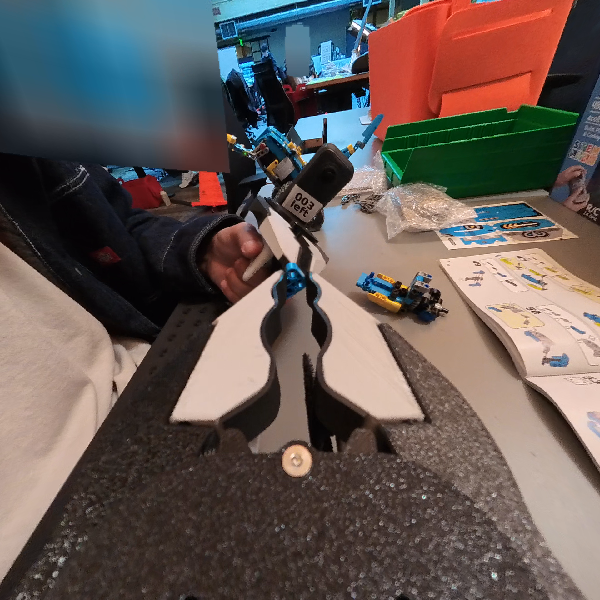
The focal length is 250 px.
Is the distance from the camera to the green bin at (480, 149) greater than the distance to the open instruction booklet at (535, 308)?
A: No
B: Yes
B

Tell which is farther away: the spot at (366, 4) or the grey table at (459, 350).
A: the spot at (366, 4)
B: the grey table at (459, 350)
A

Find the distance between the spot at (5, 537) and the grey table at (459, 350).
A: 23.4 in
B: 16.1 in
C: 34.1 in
B

